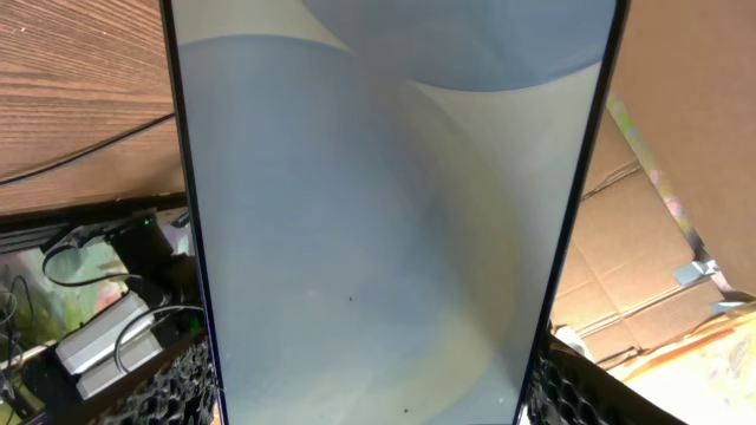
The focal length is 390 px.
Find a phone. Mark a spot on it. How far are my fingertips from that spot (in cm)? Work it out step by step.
Where the fingertips would meet: pixel (375, 348), depth ≈ 9.5 cm
Phone: pixel (390, 118), depth ≈ 7.0 cm
Ahead = object depth - fingertip depth = 7.0 - 9.5 = -2.5 cm
Right of the fingertips ≈ 0.3 cm
Down from the fingertips ≈ -5.1 cm
Straight-line distance = √(ahead² + right² + down²) = √((-2.5)² + 0.3² + (-5.1)²) = 5.7 cm
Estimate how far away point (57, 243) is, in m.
0.43
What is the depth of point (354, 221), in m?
0.08
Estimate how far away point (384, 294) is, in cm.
8.2
